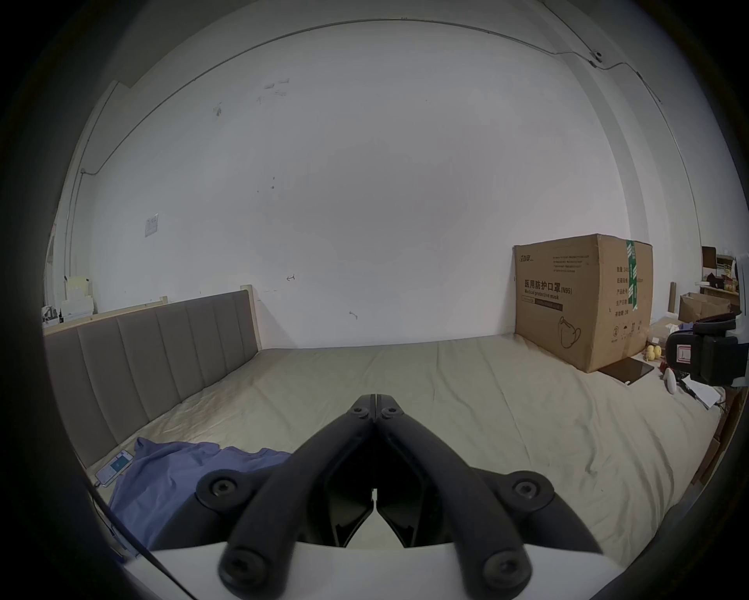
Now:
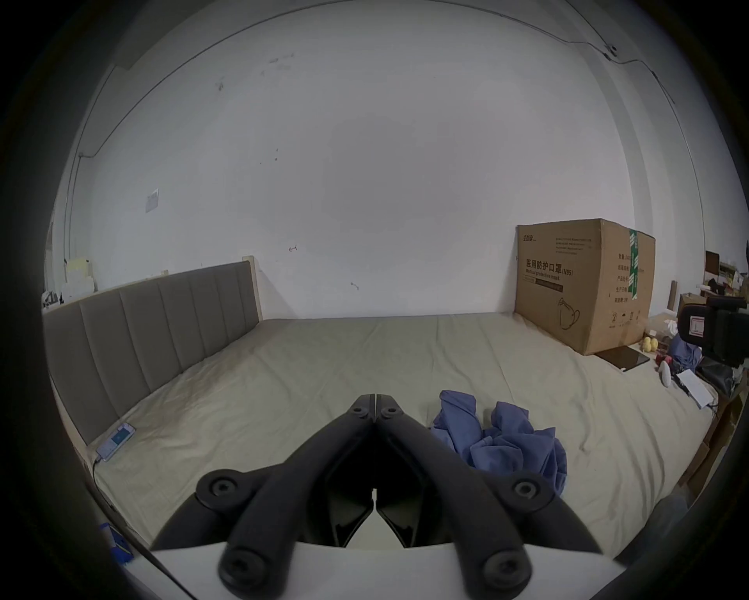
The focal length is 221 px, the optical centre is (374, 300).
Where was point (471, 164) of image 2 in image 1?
[465, 187]
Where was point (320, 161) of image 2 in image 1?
[316, 189]
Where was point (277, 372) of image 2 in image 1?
[277, 405]
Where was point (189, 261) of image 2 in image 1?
[188, 289]
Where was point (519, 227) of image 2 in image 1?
[515, 248]
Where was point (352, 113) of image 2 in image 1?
[346, 140]
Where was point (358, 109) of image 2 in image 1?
[352, 136]
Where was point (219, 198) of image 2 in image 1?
[217, 226]
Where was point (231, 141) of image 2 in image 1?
[228, 169]
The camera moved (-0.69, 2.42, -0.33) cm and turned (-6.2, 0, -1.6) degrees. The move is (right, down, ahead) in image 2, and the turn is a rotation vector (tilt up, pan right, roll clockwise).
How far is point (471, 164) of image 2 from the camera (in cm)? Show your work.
In image 1: (465, 187)
Lens distortion: too large to triangulate
Depth ≈ 97.8 cm
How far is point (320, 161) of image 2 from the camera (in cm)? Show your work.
In image 1: (316, 189)
Lens distortion: too large to triangulate
Depth ≈ 102.2 cm
